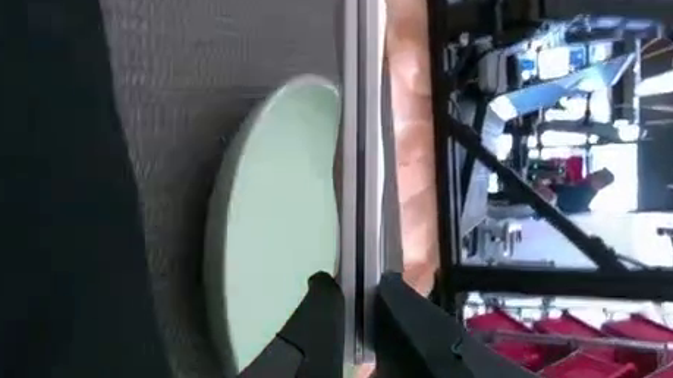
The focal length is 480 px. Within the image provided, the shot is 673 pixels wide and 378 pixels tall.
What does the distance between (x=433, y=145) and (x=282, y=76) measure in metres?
0.438

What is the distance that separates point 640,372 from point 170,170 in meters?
2.107

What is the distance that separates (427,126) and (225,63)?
0.455 m

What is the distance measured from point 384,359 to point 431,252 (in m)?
0.640

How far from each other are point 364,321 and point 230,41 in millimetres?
206

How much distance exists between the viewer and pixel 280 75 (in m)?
0.305

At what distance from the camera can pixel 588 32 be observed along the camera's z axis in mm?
682

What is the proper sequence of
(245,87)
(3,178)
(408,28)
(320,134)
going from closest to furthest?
1. (3,178)
2. (245,87)
3. (320,134)
4. (408,28)

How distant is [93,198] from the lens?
6.51 inches

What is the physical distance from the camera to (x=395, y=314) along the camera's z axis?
0.260ft

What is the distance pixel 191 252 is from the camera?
0.227m

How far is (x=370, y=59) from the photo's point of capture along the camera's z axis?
94mm

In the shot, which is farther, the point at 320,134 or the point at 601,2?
the point at 601,2

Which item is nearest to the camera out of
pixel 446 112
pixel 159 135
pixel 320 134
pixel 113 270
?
pixel 113 270

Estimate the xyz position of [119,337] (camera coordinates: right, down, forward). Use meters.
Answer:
(-0.082, 0.056, 0.173)

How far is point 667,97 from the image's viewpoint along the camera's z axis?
10.325 ft

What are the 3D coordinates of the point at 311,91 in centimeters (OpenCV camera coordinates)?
(-1.6, -6.0, 29.7)

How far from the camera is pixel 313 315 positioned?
7.8 cm

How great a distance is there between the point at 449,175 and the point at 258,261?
1.594ft

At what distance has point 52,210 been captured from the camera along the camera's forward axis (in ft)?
0.488

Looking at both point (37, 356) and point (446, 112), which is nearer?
point (37, 356)

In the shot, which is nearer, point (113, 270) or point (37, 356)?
point (37, 356)

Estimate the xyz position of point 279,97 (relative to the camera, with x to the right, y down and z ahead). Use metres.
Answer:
(-0.032, -0.051, 0.266)
